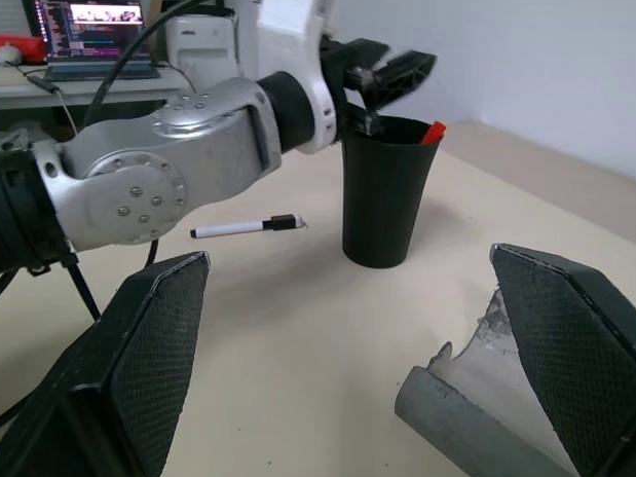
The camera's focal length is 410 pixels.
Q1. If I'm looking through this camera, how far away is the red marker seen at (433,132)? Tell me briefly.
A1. Close to 307 mm.

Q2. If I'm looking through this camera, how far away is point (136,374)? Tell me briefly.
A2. Close to 62 mm.

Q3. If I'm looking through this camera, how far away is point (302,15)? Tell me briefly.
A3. Close to 215 mm.

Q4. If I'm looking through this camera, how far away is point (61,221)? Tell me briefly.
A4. Close to 188 mm.

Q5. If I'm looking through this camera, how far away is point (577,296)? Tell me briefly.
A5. Close to 72 mm.

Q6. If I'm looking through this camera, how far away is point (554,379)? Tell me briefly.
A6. Close to 77 mm.

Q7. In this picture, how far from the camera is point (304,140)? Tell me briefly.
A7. Its depth is about 249 mm.

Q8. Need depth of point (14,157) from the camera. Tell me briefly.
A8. It's roughly 180 mm from the lens.

